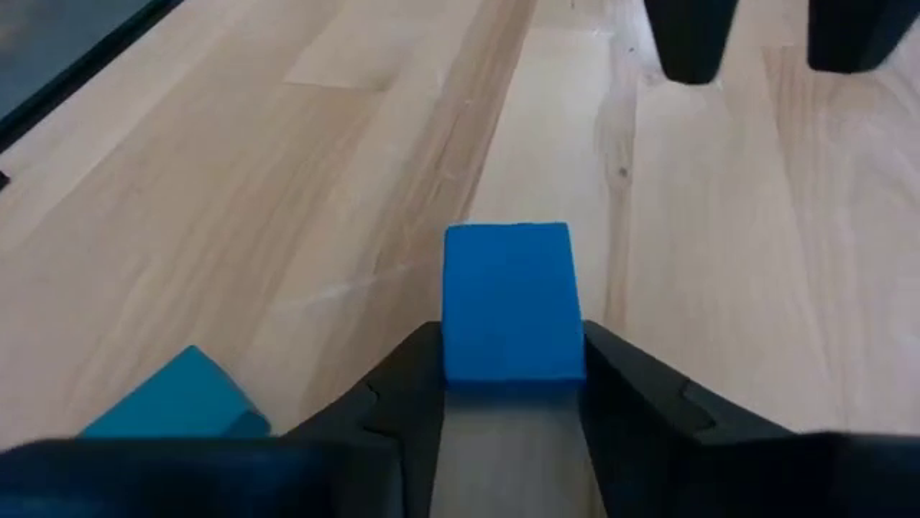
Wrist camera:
**I need the width of the small blue block at [512, 331].**
2.8 cm

**Work out how far the small blue block at [512, 331] is from the camera's viewpoint.**
9.5 cm

